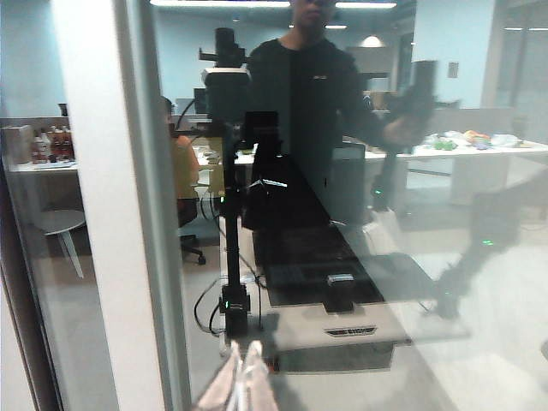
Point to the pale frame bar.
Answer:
(111,214)

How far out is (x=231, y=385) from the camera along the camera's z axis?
82 mm
